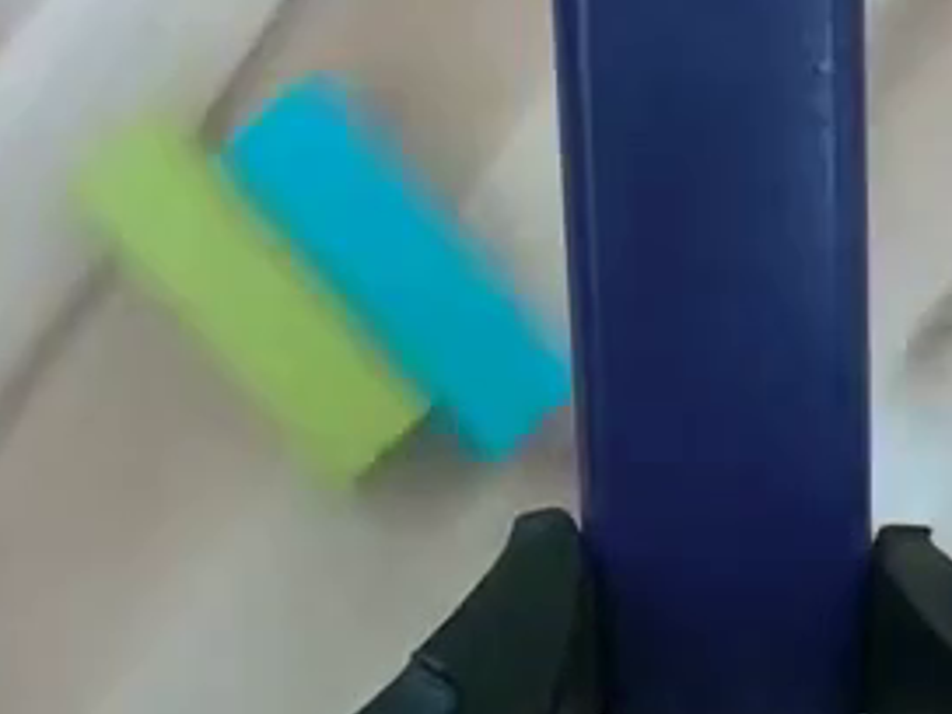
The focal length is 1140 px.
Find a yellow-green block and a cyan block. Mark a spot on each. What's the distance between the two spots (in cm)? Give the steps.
Yellow-green block: at (211, 260), depth ≈ 20.4 cm
Cyan block: at (313, 159), depth ≈ 20.6 cm
Offset in the image plane ≈ 2.6 cm
Depth offset = 20.6 - 20.4 = 0.2 cm
Straight-line distance = sqrt(offset in the image plane^2 + depth offset^2) = sqrt(2.6^2 + 0.2^2) = 2.6 cm
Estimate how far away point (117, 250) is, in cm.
21.6
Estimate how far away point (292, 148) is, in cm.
20.6
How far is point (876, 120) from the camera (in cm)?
22.8
